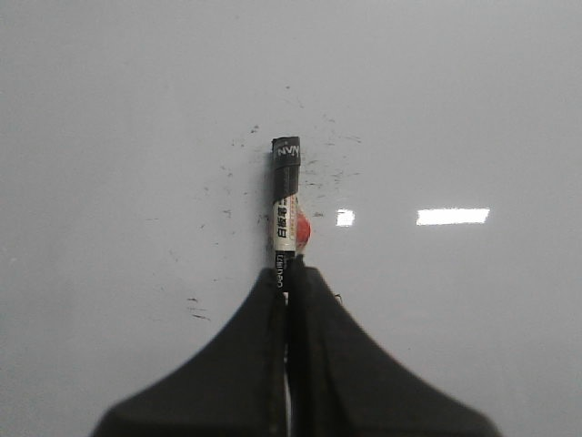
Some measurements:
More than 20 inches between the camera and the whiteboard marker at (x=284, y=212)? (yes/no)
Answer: no
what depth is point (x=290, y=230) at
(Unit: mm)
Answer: 306 millimetres
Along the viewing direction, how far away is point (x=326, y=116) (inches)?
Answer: 13 inches
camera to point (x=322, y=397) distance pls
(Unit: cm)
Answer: 7 centimetres
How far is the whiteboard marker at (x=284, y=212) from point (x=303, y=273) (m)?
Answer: 0.20 metres
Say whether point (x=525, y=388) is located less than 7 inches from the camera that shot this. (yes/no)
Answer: no
